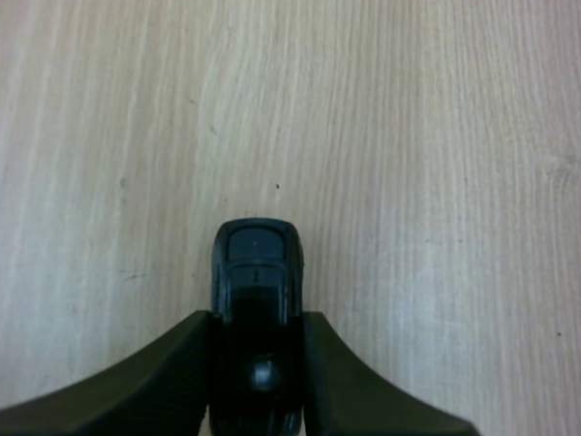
- real distance pixel (379, 67) to pixel (107, 319) (cm): 13.0
- range to pixel (379, 67) (cm): 14.2
- camera depth of pixel (364, 29) (cm): 14.4
- camera-to-pixel (98, 273) distance (cm): 12.3
- depth at pixel (107, 319) (cm): 12.1
- distance from pixel (364, 29) to pixel (280, 51) (cm): 3.4
- pixel (98, 273) → pixel (32, 23) length (cm): 9.2
